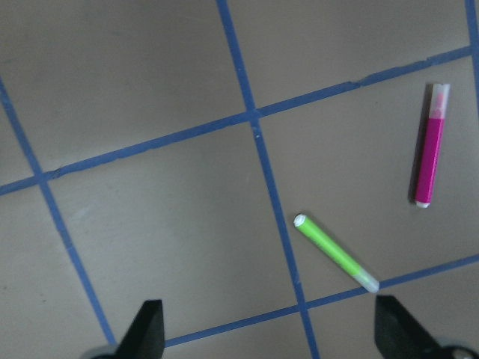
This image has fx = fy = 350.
To be level with the pink pen, the gripper must still advance 21.9 centimetres.
Laterally, the pink pen lies away from the gripper tips by 19.0 centimetres to the right.
From the hand camera's perspective, the pink pen is offset from the gripper centerline by 6.6 centimetres up.
